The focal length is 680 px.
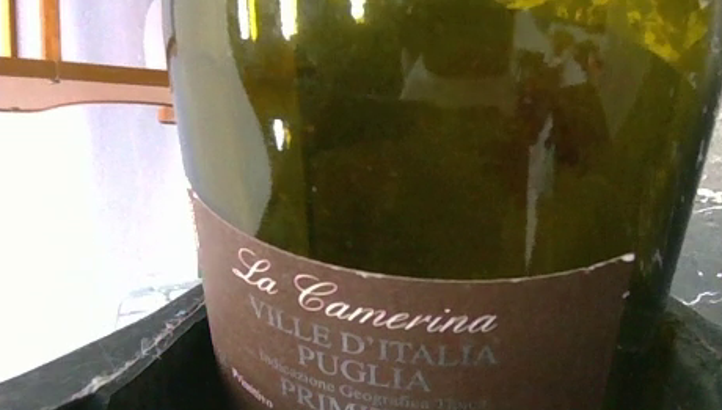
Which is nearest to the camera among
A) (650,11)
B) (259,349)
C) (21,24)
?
(650,11)

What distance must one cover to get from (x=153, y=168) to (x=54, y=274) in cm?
12.3

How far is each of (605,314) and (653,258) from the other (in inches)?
0.42

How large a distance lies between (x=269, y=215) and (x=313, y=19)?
0.02 metres

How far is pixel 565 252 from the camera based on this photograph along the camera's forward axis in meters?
0.07

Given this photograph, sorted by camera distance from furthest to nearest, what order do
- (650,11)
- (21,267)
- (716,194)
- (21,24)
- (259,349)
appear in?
(21,267) → (21,24) → (716,194) → (259,349) → (650,11)

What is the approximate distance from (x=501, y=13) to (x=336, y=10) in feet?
0.05

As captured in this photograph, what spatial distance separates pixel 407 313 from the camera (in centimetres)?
7.2

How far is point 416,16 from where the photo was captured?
0.06 metres

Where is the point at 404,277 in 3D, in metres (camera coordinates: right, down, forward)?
(0.005, 0.007, 0.070)

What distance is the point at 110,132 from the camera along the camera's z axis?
2.097 ft

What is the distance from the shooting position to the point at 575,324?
7.5cm

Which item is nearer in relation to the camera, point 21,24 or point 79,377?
point 79,377

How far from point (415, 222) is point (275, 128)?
1.7 cm

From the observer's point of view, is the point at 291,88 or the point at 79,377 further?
the point at 79,377

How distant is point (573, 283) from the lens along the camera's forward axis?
0.234 feet

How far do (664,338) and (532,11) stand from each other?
6.6 centimetres

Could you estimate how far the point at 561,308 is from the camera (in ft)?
0.24

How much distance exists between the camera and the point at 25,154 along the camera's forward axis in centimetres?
60.6

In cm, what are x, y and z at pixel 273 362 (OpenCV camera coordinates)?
(-1.0, 1.9, 8.5)

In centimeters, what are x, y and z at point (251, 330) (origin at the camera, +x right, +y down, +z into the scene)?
(-1.3, 1.5, 8.6)

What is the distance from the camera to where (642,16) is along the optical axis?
6.5 centimetres

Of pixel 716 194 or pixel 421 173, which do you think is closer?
pixel 421 173
